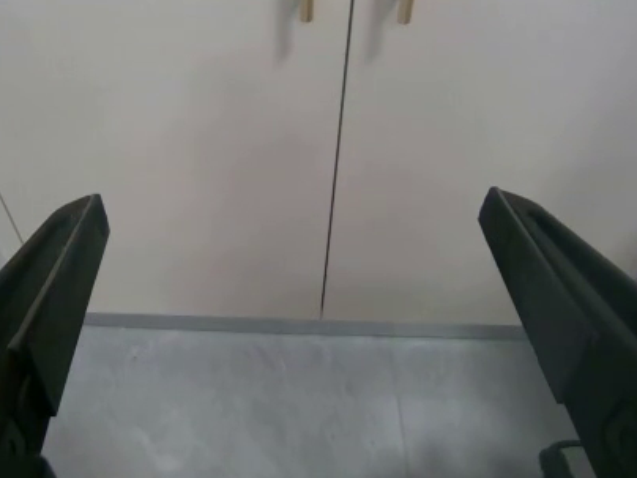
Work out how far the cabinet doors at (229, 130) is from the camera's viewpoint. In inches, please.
21.1
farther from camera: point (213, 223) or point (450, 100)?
point (213, 223)
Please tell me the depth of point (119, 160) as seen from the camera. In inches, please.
21.9
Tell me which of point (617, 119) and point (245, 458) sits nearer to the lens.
point (617, 119)
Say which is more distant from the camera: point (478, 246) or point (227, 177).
point (478, 246)
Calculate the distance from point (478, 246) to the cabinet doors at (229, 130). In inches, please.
13.7
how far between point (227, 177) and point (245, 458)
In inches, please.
17.0
